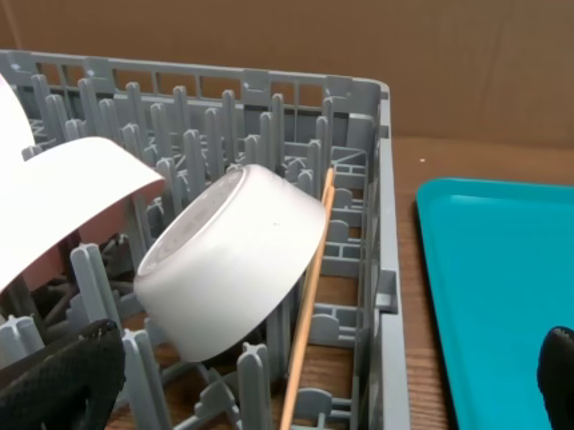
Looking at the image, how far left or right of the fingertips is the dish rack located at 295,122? left: 5 cm
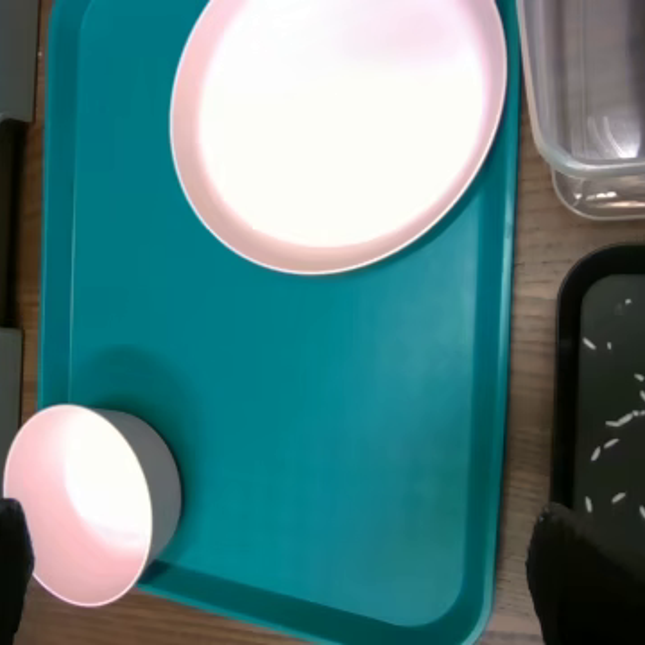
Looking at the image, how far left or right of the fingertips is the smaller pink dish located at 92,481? left: 12 cm
